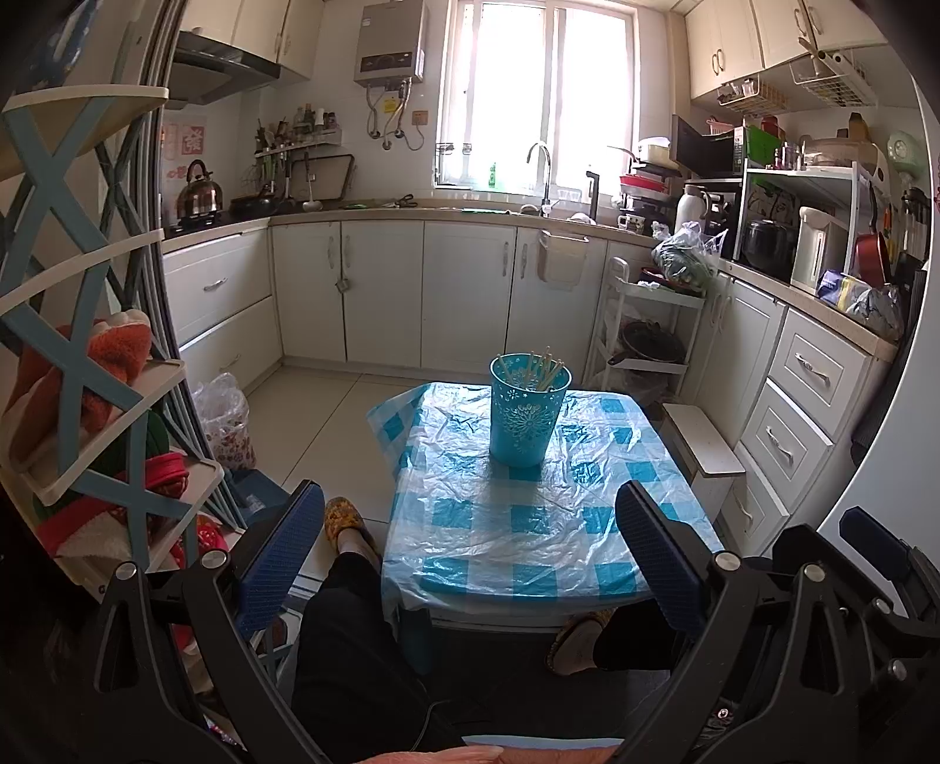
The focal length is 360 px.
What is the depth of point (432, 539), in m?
0.450
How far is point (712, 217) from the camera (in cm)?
116.1
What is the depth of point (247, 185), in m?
1.596
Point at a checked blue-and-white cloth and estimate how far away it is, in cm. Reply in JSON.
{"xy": [484, 537], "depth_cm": 45.9}
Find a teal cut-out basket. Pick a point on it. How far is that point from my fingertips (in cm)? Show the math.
Where the fingertips would meet: at (467, 477), depth ≈ 13.1 cm
Teal cut-out basket: at (523, 417), depth ≈ 54.2 cm
Ahead = object depth - fingertip depth = 54.2 - 13.1 = 41.1 cm
Right of the fingertips ≈ 8.5 cm
Down from the fingertips ≈ 1.7 cm
Distance = sqrt(ahead^2 + right^2 + down^2) = sqrt(41.1^2 + 8.5^2 + 1.7^2) = 42.0 cm
